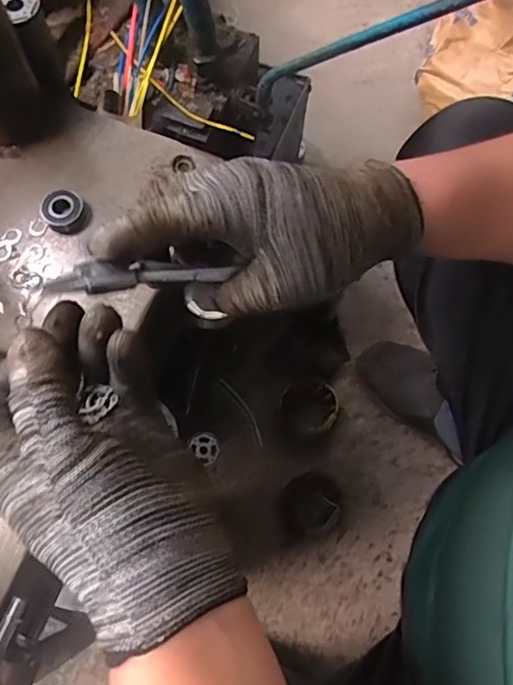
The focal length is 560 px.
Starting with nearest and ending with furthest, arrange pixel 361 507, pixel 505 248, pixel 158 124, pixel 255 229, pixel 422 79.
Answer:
pixel 255 229 < pixel 505 248 < pixel 158 124 < pixel 361 507 < pixel 422 79

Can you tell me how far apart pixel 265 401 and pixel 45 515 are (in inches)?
24.86

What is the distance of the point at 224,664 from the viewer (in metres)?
0.227

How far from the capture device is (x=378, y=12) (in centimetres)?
112.1

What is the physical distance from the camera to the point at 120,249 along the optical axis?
28.9 centimetres

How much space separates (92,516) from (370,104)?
3.280 ft

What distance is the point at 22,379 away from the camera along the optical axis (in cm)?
23.7

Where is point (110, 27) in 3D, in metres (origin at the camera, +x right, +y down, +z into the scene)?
(-0.168, -0.364, 0.636)

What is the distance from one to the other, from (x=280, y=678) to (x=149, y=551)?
0.293 ft

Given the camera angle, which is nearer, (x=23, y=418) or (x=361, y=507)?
(x=23, y=418)

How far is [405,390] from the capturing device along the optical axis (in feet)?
2.581

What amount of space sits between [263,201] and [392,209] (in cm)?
7.3

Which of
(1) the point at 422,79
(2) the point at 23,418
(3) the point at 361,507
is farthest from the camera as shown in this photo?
(1) the point at 422,79

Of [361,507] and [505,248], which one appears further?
[361,507]

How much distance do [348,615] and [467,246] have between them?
0.584 metres

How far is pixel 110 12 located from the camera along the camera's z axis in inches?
25.19

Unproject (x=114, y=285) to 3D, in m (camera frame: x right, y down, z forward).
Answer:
(-0.073, -0.029, 0.285)

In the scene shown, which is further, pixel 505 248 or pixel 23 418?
pixel 505 248

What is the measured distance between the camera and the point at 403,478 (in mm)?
831

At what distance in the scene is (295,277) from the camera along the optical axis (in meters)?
0.295

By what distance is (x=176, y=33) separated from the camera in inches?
24.17

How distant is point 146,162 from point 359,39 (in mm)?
209

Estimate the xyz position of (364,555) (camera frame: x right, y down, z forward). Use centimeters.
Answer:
(15.0, 29.4, 79.4)
